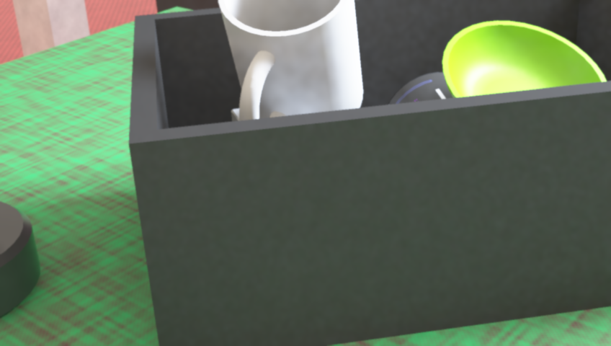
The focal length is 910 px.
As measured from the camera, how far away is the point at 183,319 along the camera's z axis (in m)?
0.43

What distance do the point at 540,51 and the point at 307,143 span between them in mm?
188

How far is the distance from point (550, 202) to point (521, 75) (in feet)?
0.36

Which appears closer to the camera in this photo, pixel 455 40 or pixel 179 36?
pixel 455 40

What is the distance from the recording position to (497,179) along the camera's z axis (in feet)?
1.39

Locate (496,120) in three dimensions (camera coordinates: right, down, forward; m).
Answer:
(0.087, -0.024, 0.411)

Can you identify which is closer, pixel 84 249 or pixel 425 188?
pixel 425 188

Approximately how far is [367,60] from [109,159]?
8.17 inches

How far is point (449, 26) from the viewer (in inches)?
23.18

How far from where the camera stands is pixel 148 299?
49.6cm

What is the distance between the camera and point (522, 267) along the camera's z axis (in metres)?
0.45

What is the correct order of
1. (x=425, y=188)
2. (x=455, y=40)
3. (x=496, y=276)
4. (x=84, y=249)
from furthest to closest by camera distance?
(x=84, y=249) > (x=455, y=40) > (x=496, y=276) > (x=425, y=188)

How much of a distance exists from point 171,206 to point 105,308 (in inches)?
4.50

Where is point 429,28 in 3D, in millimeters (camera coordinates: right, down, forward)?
(80, -94, 587)

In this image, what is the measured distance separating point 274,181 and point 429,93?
0.16 m

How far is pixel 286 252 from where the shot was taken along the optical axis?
0.42 m

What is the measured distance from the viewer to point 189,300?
42.7 centimetres

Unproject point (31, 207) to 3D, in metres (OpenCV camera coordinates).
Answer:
(-0.182, 0.023, 0.602)

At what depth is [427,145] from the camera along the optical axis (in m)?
0.41

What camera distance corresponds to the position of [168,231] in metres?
0.41

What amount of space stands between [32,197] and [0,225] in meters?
0.11

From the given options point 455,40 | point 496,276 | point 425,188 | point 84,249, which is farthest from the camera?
point 84,249

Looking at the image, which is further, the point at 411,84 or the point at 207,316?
the point at 411,84
